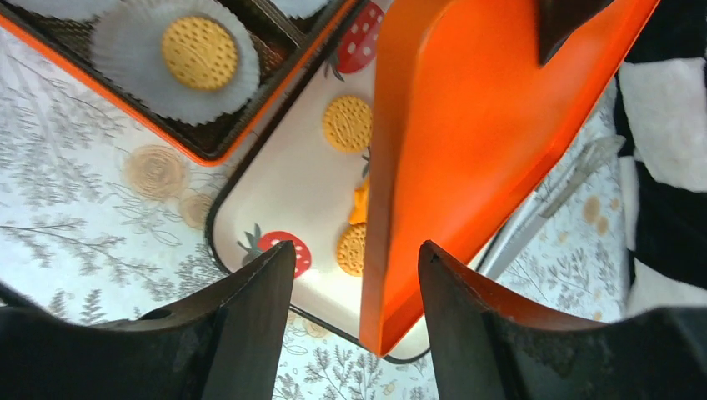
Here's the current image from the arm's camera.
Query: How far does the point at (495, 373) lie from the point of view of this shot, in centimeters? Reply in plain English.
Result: The point at (495, 373) sits 6.6 cm from the camera.
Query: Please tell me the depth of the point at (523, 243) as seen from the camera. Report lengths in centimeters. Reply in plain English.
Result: In this image, the depth of the point at (523, 243) is roughly 44.2 cm.
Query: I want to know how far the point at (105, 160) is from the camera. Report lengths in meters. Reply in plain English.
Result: The point at (105, 160) has a depth from the camera of 0.242 m.
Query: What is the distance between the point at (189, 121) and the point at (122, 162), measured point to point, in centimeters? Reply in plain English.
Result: Measured point to point, the point at (189, 121) and the point at (122, 162) are 5.7 cm apart.
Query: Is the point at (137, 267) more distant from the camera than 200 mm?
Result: Yes
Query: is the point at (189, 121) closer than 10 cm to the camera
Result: No
